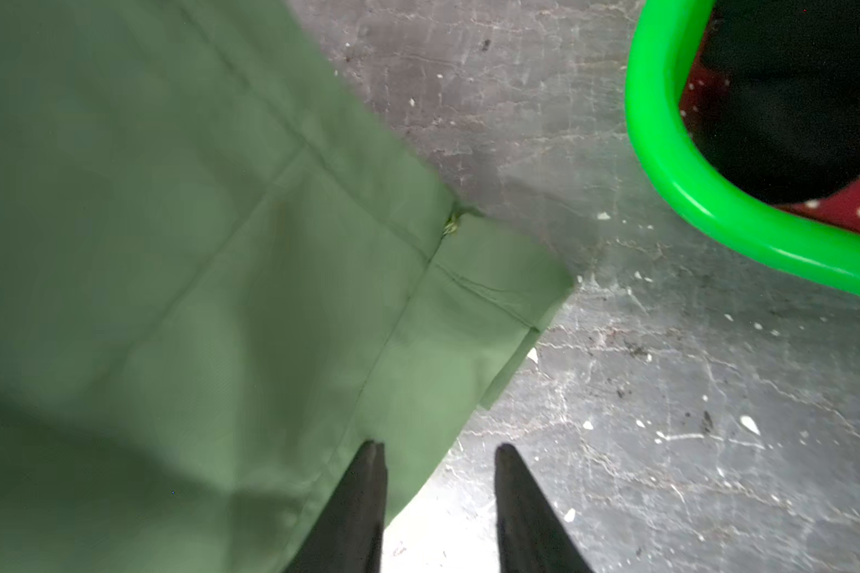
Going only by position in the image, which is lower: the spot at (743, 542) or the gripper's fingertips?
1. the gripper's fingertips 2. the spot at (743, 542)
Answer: 2
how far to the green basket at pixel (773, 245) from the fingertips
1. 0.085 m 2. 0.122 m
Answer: 2
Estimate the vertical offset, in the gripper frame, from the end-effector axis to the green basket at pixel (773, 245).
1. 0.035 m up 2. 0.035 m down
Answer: 1
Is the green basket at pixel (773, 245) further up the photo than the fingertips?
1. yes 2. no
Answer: 1
